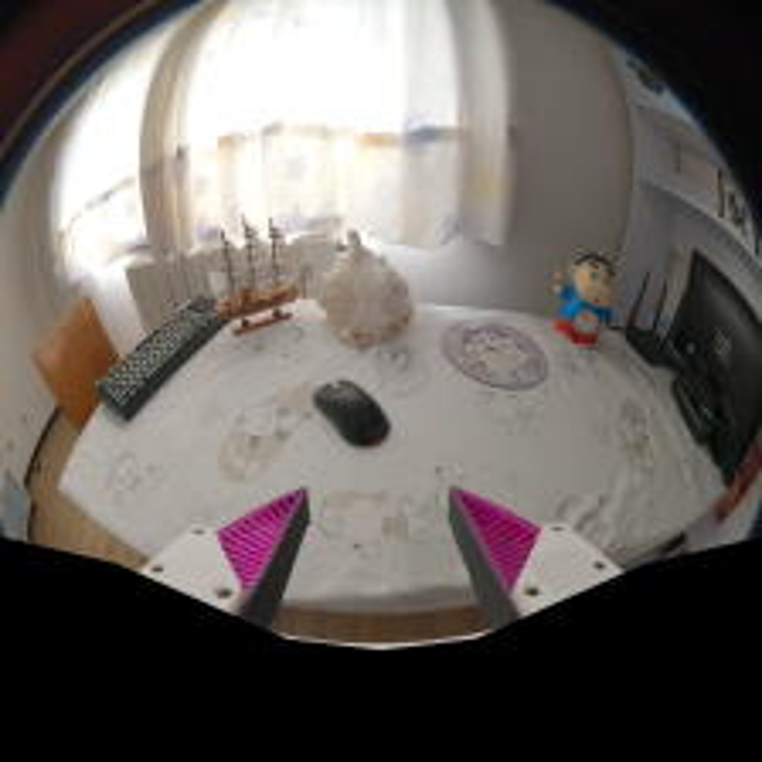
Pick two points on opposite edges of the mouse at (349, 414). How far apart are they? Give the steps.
Real size ≈ 6.5 cm
Endpoints: (336, 428), (370, 394)
Size in the image = sqrt((370 - 336)^2 + (428 - 394)^2) = 48 px
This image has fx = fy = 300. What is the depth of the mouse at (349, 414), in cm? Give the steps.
Distance = focal length * real size / size in the image = 300 * 6.5 / 48 = 40.6 cm
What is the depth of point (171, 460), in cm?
32.7
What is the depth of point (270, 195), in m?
0.631
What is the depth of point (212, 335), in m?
0.549
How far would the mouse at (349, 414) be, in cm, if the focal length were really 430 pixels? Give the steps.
Distance = focal length * real size / size in the image = 430 * 6.5 / 48 = 58.2 cm
